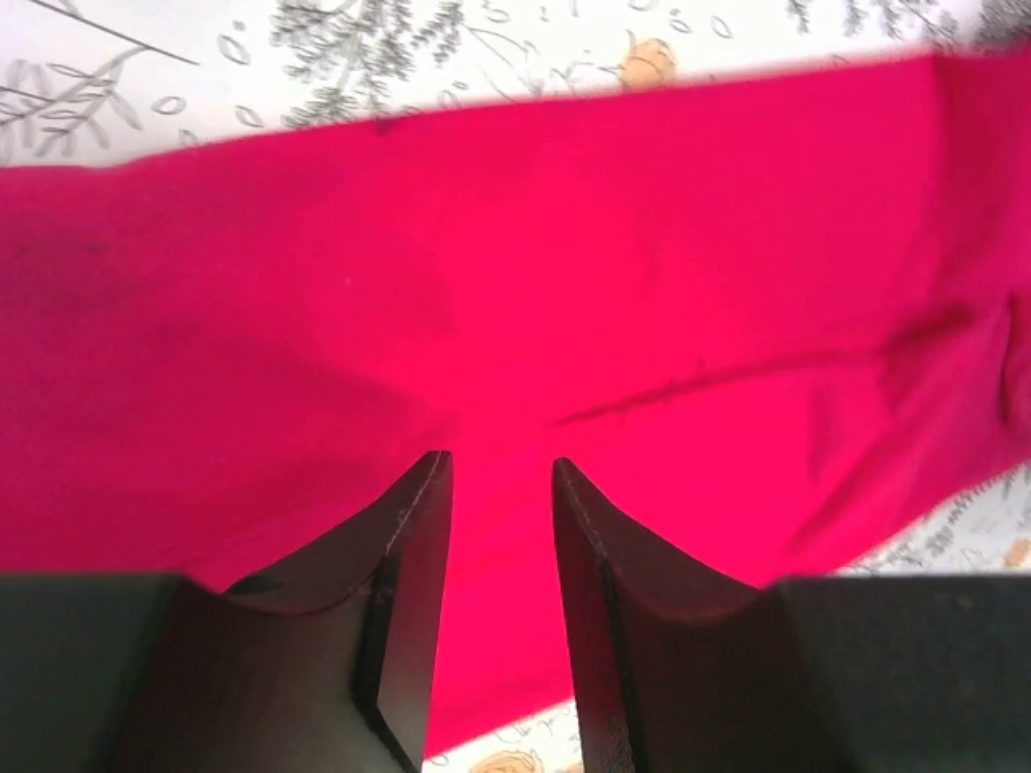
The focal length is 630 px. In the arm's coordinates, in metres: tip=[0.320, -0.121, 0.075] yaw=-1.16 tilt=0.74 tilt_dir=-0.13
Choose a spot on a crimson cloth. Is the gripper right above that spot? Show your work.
Crimson cloth: at (743, 297)
Spot straight below the gripper: (421, 406)
Error right in the picture ≈ 0.126 m
Error up in the picture ≈ 0.029 m
Picture right, in the arm's axes = (cos(yaw), sin(yaw)) = (cos(-1.16), sin(-1.16)) = (0.399, -0.917)
Picture up, in the arm's axes = (-sin(yaw), cos(yaw)) = (0.917, 0.399)
Move = error right × picture right + error up × picture up = 0.126 × (0.399, -0.917) + 0.029 × (0.917, 0.399) = (0.077, -0.104) m
Goal = tip + move = (0.320, -0.121) + (0.077, -0.104) = (0.397, -0.225) m
Length of the move = √(0.077² + (-0.104)²) = 0.129 m
Lined up (within 0.02 m)? 0.129 ≥ 0.02, so no
